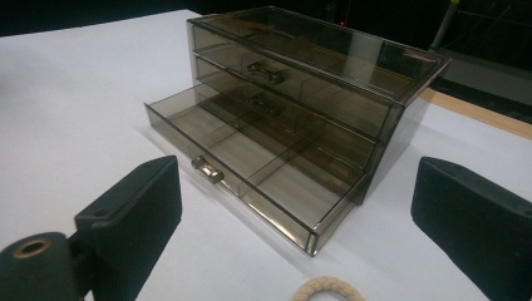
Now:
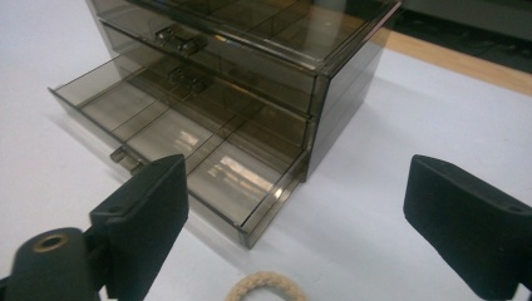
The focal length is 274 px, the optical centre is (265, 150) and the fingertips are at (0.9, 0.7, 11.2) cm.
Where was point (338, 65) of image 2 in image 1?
[409, 99]
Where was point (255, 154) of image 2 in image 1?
[314, 177]
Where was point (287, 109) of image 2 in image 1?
[358, 133]
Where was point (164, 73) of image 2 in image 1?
[243, 99]
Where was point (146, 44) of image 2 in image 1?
[231, 75]
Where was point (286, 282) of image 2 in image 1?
[351, 288]
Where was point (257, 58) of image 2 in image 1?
[338, 88]
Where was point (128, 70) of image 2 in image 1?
[205, 96]
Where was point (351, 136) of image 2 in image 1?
[400, 171]
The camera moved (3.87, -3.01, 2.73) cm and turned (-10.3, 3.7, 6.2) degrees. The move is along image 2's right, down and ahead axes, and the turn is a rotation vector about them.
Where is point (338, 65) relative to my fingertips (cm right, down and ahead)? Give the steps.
Match in image 1: (409, 99)
Lens distortion: small
Corrected for the turn = (409, 99) rotated by (10.3, -3.7, -6.2) degrees = (385, 33)
Disparity in x = 385 - 338 = 47 px
Pixels from centre = 385 - 265 = 120 px
Depth = (focal length * move right - pixels from centre * move ahead) / disparity = (274 * 3.87 - 120 * 2.73) / 47 = (1060.38 - 327.6) / 47 = 732.78 / 47 = 15.6 cm
Right of the camera = (x - centre x) * depth / focal length = (338 - 265) * 15.6 / 274 = 4.2 cm
Down from the camera = (y - centre y) * depth / focal length = (65 - 150) * 15.6 / 274 = -4.8 cm
From the fingertips = (right, down, depth) - fingertips = (4.2, -4.8, 15.6) - (0.9, 0.7, 11.2) = (3.3, -5.5, 4.4) cm
Would the fingertips close on that exact spot? no
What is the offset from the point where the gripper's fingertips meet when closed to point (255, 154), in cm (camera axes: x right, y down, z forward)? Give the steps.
Match in image 1: (314, 177)
Lens distortion: small
Corrected for the turn = (314, 177) rotated by (10.3, -3.7, -6.2) degrees = (296, 123)
Disparity in x = 296 - 255 = 41 px
Pixels from centre = 296 - 265 = 31 px
Depth = (focal length * move right - pixels from centre * move ahead) / disparity = (274 * 3.87 - 31 * 2.73) / 41 = (1060.38 - 84.63) / 41 = 975.75 / 41 = 23.8 cm
Right of the camera = (x - centre x) * depth / focal length = (255 - 265) * 23.8 / 274 = -0.9 cm
Down from the camera = (y - centre y) * depth / focal length = (154 - 150) * 23.8 / 274 = 0.3 cm
From the fingertips = (right, down, depth) - fingertips = (-0.9, 0.3, 23.8) - (0.9, 0.7, 11.2) = (-1.8, -0.4, 12.6) cm
Would the fingertips close on that exact spot? no
